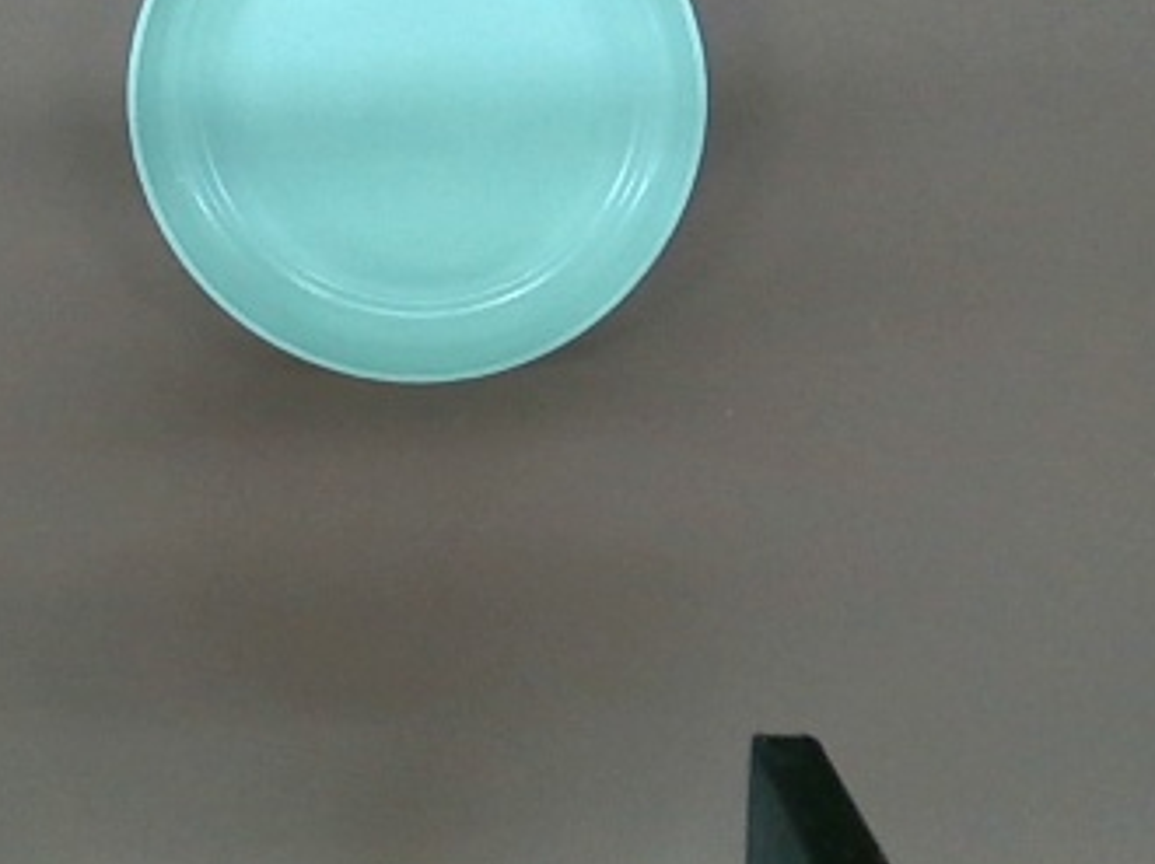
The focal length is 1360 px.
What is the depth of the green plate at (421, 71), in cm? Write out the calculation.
Actual size ≈ 19.5 cm
Edges: (131, 97), (705, 97)
Size in the image = 705 − 131 = 574 px
Depth = focal length × actual size / size in the image = 1360 × 19.5 / 574 = 46.2 cm
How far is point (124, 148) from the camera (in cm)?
49.2
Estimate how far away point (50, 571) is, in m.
0.541
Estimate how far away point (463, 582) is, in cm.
54.4
